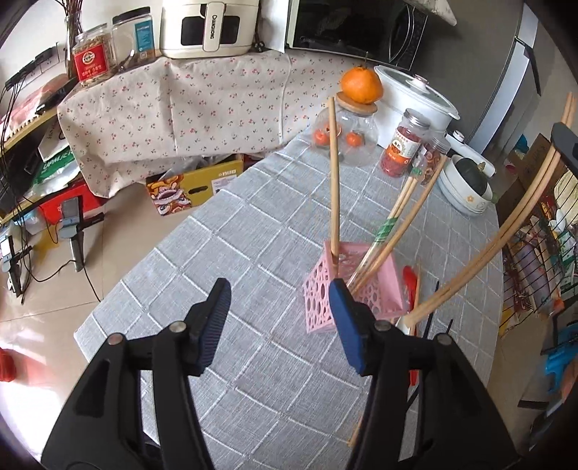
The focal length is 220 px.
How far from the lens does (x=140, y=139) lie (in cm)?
43.4

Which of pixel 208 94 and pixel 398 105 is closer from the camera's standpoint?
pixel 398 105

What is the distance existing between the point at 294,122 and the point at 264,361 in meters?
0.58

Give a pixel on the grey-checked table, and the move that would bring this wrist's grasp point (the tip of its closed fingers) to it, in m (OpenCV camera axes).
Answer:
(252, 235), offset (-0.036, -0.024, 0.177)

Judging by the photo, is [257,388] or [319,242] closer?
[257,388]

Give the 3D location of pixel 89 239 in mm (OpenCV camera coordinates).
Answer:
(-606, 38, 519)

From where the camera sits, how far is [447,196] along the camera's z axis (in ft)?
1.32

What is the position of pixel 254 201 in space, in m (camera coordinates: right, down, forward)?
(-0.038, -0.040, 0.340)

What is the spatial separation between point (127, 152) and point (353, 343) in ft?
1.93

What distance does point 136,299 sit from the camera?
234 millimetres

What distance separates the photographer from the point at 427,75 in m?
0.55

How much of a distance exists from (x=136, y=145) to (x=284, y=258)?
1.496ft

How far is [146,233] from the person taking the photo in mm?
562

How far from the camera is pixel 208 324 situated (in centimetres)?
7.9

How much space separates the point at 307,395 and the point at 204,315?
8.02 inches

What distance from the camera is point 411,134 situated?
13.33 inches

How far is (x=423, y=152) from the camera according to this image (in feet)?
1.26

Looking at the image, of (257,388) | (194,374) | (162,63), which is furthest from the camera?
(162,63)
